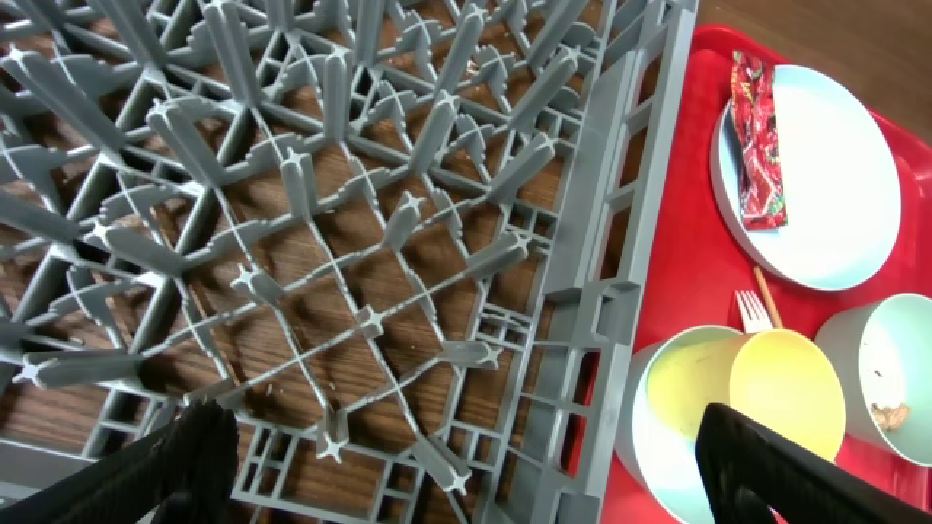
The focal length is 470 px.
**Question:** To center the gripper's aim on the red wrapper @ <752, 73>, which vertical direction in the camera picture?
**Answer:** Up, toward the red wrapper.

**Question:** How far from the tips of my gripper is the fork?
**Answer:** Distance is 331 millimetres.

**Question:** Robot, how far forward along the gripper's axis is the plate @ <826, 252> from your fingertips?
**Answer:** That'd be 274 millimetres.

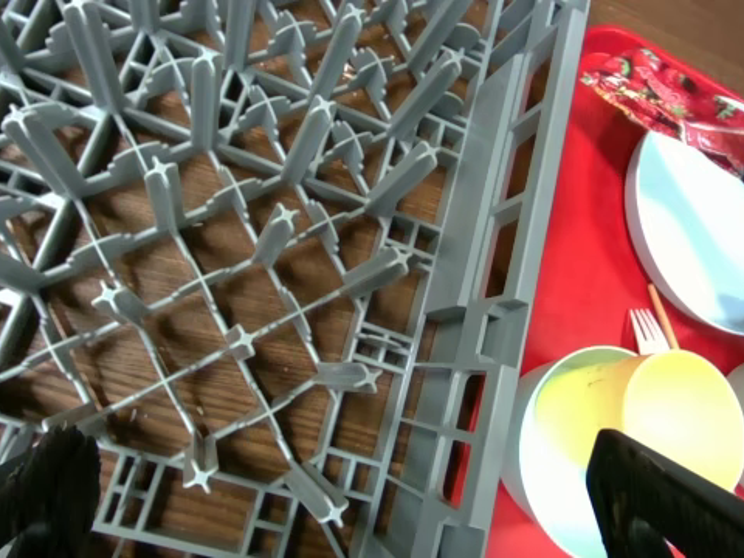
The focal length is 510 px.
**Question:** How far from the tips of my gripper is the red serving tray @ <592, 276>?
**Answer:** Distance is 312 millimetres.

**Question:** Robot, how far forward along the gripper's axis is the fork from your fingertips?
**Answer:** That'd be 223 millimetres.

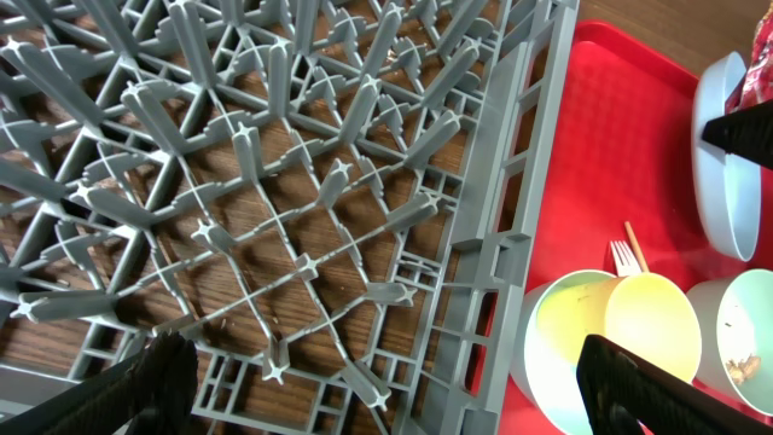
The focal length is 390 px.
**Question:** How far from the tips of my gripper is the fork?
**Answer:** Distance is 331 millimetres.

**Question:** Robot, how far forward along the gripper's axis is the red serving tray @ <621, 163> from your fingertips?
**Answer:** That'd be 289 millimetres.

